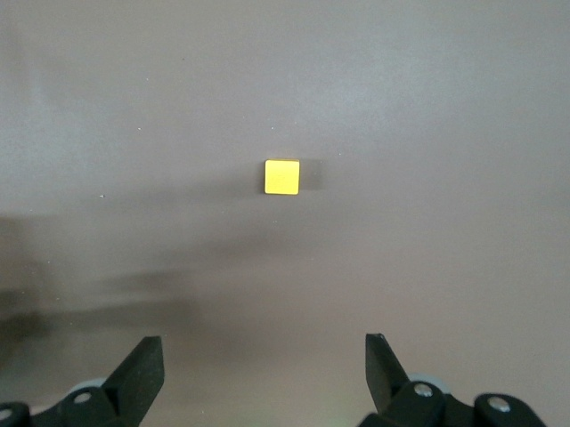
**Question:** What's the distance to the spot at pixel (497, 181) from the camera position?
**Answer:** Roughly 21.6 in.

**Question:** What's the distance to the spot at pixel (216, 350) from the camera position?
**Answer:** Roughly 25.3 in.

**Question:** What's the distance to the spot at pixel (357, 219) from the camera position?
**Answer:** Roughly 22.5 in.

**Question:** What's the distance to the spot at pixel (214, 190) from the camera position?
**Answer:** Roughly 22.4 in.

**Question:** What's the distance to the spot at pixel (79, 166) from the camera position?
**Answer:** Roughly 22.4 in.

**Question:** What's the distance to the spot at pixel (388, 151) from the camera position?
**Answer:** Roughly 21.4 in.

